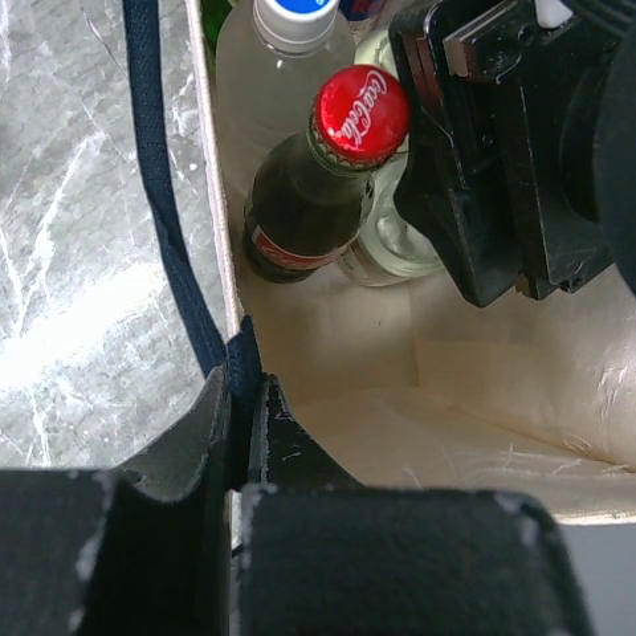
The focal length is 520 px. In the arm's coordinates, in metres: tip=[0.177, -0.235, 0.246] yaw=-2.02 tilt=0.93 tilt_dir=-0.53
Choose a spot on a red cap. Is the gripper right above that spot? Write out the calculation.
Red cap: at (361, 113)
Going straight down, the gripper lands at: (231, 357)
Error right in the picture ≈ 0.028 m
Error up in the picture ≈ 0.075 m
Picture right, in the arm's axes = (cos(yaw), sin(yaw)) = (cos(-2.02), sin(-2.02)) = (-0.434, -0.901)
Picture up, in the arm's axes = (-sin(yaw), cos(yaw)) = (0.901, -0.434)
Move = error right × picture right + error up × picture up = 0.028 × (-0.434, -0.901) + 0.075 × (0.901, -0.434) = (0.055, -0.058) m
Target = tip + move = (0.177, -0.235) + (0.055, -0.058) = (0.232, -0.293) m
Distance to move = √(0.055² + (-0.058)²) = 0.080 m
Lined up (within 0.02 m)? 0.080 ≥ 0.02, so no
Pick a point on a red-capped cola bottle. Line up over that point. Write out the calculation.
Red-capped cola bottle: at (308, 204)
Going straight down, the gripper lands at: (231, 357)
Error right in the picture ≈ 0.023 m
Error up in the picture ≈ 0.065 m
Picture right, in the arm's axes = (cos(yaw), sin(yaw)) = (cos(-2.02), sin(-2.02)) = (-0.434, -0.901)
Picture up, in the arm's axes = (-sin(yaw), cos(yaw)) = (0.901, -0.434)
Move = error right × picture right + error up × picture up = 0.023 × (-0.434, -0.901) + 0.065 × (0.901, -0.434) = (0.049, -0.049) m
Target = tip + move = (0.177, -0.235) + (0.049, -0.049) = (0.226, -0.284) m
Distance to move = √(0.049² + (-0.049)²) = 0.069 m
Already lined up (within 0.02 m)? 0.069 ≥ 0.02, so no
